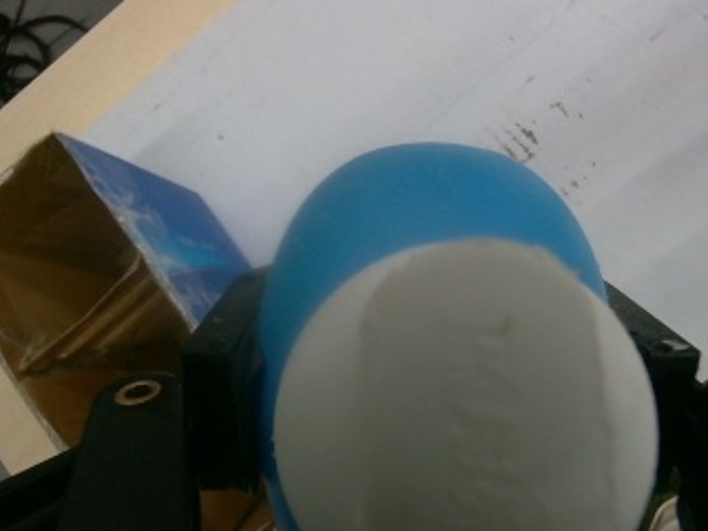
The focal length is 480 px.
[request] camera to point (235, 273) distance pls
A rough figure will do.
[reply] Roughly 37 cm.
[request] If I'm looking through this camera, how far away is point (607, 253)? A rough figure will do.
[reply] Roughly 38 cm from the viewpoint.
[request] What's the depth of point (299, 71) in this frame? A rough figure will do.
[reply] Around 43 cm.
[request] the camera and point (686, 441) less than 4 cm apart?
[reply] Nope
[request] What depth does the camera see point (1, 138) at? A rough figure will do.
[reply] Point (1, 138) sits about 49 cm away.
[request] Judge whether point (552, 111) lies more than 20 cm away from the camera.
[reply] Yep
